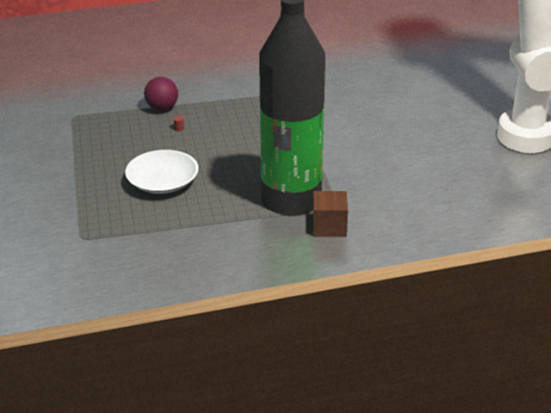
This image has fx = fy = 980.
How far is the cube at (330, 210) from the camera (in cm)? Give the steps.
Physical size ≈ 6.2 cm
Opposite edges: (330, 191), (330, 236)
Size in the image = 236 - 191 = 45 px
Depth = focal length * physical size / size in the image = 980 * 6.2 / 45 = 135.0 cm
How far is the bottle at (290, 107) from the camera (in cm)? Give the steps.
Physical size ≈ 8.6 cm
Opposite edges: (260, 107), (324, 107)
Size in the image = 324 - 260 = 64 px
Depth = focal length * physical size / size in the image = 980 * 8.6 / 64 = 131.7 cm
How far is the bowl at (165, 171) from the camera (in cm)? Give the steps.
Physical size ≈ 10.4 cm
Opposite edges: (126, 171), (196, 171)
Size in the image = 196 - 126 = 70 px
Depth = focal length * physical size / size in the image = 980 * 10.4 / 70 = 145.6 cm
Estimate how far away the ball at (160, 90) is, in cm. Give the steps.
Physical size ≈ 5.5 cm
Opposite edges: (160, 77), (160, 110)
Size in the image = 110 - 77 = 33 px
Depth = focal length * physical size / size in the image = 980 * 5.5 / 33 = 163.3 cm
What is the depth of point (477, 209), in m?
1.413
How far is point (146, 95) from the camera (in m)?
1.611
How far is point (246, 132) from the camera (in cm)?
158.4
